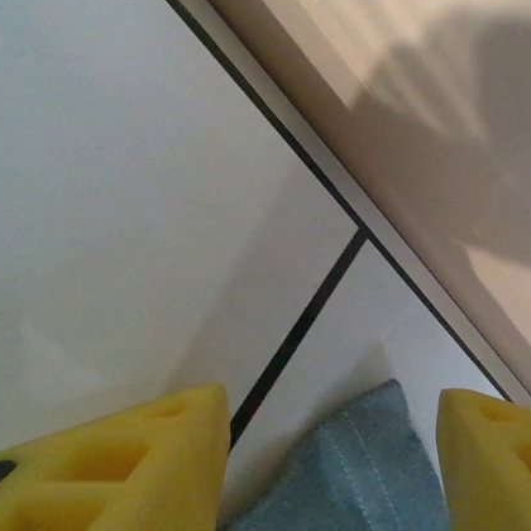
In the wrist camera image, the vertical offset of the fabric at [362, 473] from the gripper's pointing line is three centimetres down.
